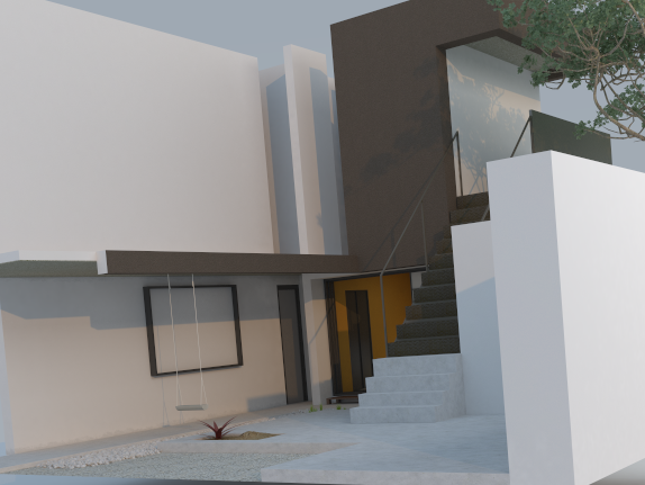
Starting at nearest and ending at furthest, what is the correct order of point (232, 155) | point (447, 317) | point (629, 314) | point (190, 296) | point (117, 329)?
point (629, 314) < point (447, 317) < point (117, 329) < point (190, 296) < point (232, 155)

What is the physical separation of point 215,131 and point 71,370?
482 cm

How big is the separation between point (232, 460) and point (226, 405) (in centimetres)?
534

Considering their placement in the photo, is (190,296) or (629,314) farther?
(190,296)

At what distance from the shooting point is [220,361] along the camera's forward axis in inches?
602

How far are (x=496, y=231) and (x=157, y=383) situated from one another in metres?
8.11

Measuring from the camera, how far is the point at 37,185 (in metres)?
12.9

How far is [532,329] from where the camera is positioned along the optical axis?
702cm

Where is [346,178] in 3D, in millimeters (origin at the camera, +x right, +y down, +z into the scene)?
(366, -959, 15388)

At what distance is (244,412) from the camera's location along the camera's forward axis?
15.6 meters

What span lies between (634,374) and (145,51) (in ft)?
30.7

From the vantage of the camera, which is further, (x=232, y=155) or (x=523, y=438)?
(x=232, y=155)

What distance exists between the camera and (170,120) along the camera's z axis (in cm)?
1510

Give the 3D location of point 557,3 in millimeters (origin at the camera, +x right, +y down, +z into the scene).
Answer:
(2793, -2796, 12352)

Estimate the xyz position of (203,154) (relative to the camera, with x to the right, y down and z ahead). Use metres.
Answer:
(-1.84, -1.34, 15.62)

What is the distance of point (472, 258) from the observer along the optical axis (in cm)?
1176

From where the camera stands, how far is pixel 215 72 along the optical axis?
1610 centimetres

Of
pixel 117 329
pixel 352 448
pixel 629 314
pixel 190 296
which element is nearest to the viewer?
pixel 629 314

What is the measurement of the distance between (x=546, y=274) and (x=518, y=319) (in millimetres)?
377

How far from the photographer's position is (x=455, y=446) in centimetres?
887

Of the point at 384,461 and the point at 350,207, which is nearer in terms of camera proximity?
the point at 384,461

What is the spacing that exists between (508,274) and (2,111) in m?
7.85

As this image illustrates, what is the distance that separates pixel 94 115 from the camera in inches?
546
